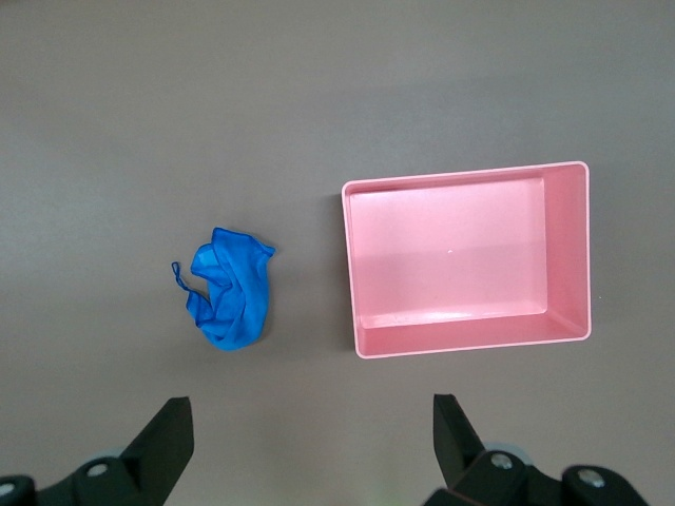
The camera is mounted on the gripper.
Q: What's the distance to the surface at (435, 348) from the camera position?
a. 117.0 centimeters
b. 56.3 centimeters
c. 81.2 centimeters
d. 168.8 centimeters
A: b
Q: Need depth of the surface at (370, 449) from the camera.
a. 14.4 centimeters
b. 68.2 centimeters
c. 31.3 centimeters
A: b
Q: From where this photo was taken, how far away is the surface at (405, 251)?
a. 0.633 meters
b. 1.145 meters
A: a
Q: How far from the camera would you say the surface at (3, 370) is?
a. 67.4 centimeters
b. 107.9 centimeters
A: a
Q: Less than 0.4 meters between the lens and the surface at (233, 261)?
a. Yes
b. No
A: b
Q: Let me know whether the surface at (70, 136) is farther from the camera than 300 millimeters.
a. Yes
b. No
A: a
